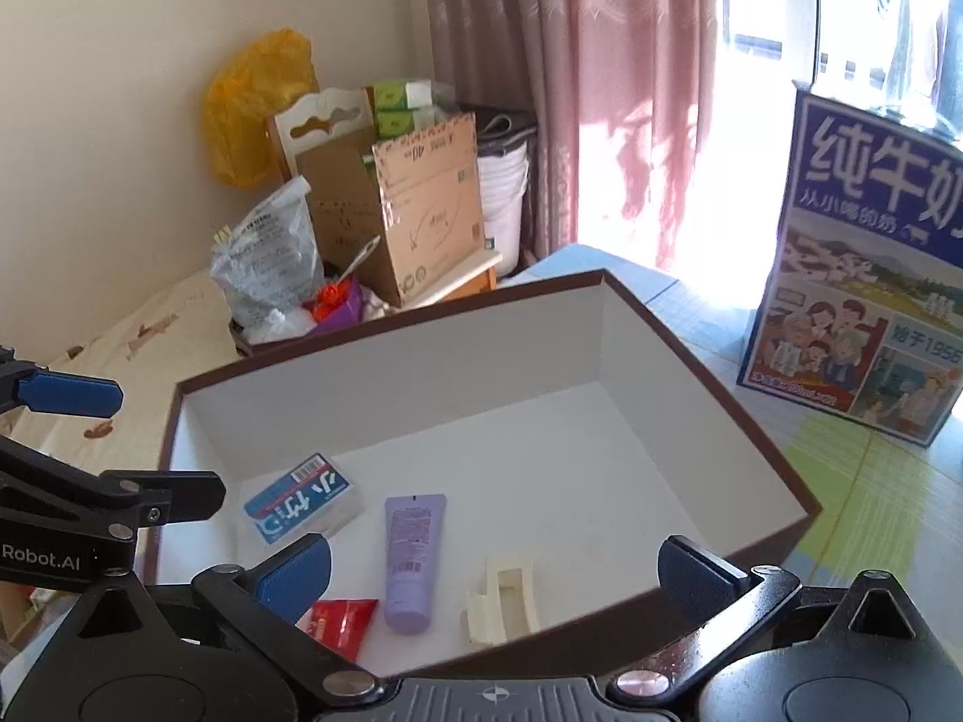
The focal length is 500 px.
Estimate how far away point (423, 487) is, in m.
0.38
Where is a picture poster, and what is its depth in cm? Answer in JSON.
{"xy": [904, 241], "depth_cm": 26.7}
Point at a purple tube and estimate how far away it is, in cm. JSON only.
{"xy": [412, 522], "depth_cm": 34.4}
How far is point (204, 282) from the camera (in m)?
1.33
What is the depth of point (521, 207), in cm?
151.8
